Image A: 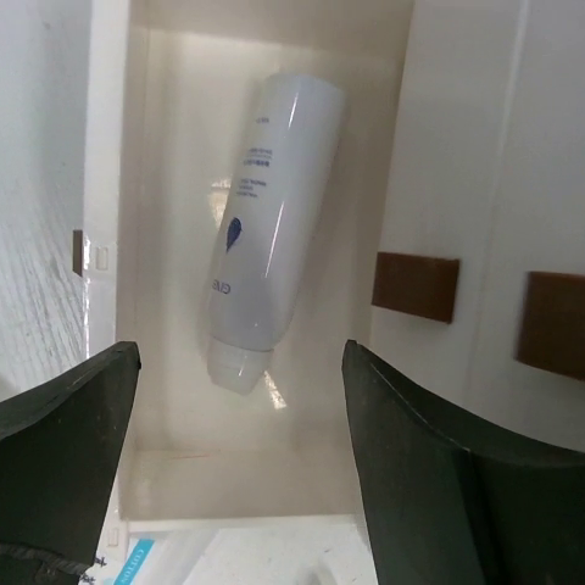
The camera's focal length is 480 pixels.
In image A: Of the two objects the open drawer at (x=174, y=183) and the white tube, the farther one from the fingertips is the open drawer.
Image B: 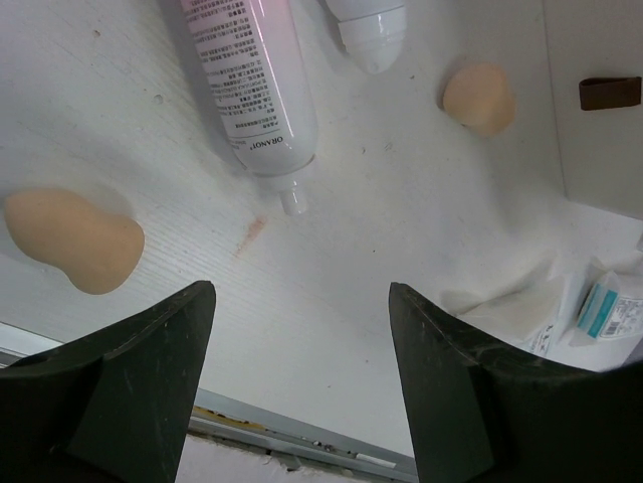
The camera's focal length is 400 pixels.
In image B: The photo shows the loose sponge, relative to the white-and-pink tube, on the left.
